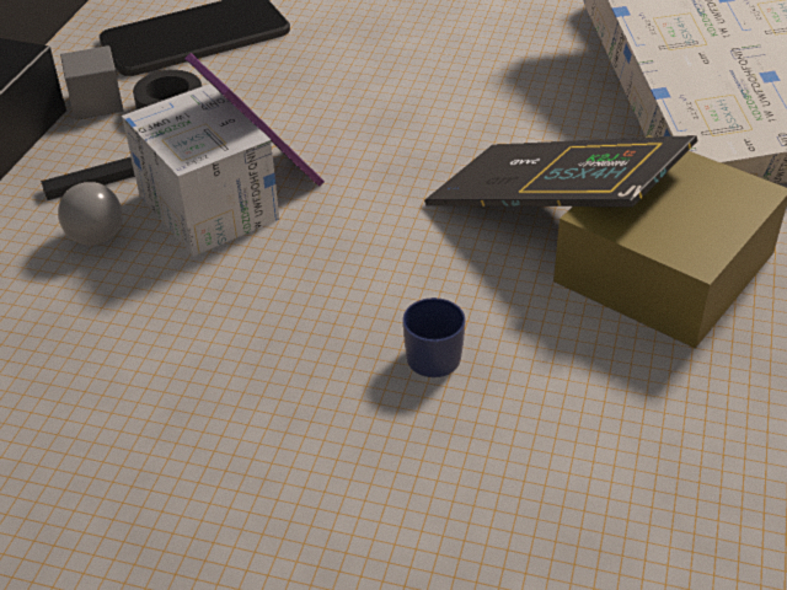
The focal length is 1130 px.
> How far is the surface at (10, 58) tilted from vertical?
approx. 90°
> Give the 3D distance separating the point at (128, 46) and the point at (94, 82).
approx. 0.088 meters
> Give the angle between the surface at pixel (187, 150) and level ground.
approx. 0°
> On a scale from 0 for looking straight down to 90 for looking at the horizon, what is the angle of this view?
approx. 47°
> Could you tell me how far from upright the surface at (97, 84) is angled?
approx. 0°
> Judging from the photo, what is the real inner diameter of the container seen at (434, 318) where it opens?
approx. 0.032 meters
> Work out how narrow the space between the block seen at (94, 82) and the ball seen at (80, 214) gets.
approx. 0.123 meters
